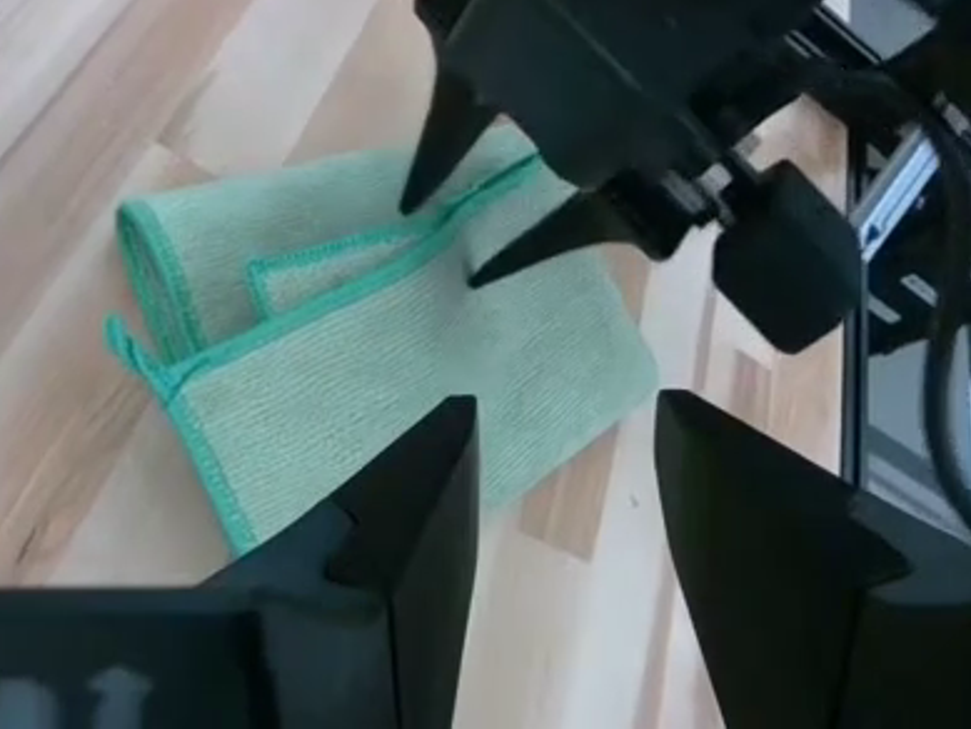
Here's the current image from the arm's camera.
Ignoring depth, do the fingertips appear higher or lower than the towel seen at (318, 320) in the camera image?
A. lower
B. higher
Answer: A
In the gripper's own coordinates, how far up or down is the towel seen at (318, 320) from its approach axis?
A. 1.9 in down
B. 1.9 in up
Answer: A
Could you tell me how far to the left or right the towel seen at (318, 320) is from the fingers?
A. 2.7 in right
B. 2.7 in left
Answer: B
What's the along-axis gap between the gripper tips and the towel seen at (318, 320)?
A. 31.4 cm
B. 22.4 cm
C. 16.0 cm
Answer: C
